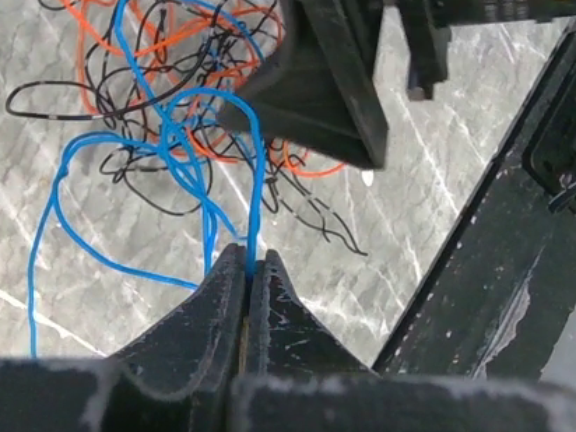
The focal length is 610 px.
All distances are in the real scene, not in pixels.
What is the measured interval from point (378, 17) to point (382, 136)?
0.048 meters

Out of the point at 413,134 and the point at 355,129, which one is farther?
the point at 413,134

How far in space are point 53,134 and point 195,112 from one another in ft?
0.247

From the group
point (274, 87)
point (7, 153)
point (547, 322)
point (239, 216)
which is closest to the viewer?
point (274, 87)

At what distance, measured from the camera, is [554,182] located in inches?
17.06

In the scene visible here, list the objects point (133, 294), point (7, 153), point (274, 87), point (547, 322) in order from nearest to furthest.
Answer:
point (274, 87) → point (7, 153) → point (133, 294) → point (547, 322)

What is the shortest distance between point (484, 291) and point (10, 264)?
11.83 inches

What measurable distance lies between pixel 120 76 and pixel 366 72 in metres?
0.170

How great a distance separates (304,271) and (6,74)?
19.5cm

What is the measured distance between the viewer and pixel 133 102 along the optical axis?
1.053ft

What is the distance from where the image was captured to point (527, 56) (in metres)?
0.433

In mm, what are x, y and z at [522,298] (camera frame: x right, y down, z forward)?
(165, 58, 428)

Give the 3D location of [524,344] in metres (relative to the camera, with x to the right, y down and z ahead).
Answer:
(0.167, 0.090, 0.430)

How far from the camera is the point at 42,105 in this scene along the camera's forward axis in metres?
0.303

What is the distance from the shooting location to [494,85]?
1.380ft

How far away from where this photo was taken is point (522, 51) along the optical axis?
430mm

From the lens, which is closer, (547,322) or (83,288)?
(83,288)

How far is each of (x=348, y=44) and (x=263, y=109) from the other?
0.239 ft

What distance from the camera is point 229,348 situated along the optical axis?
0.086 meters

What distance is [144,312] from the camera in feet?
1.074

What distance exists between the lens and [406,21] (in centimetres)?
20.4

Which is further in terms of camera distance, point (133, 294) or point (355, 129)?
point (133, 294)

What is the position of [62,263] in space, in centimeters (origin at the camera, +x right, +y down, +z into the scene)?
(-11.6, 2.4, 30.9)
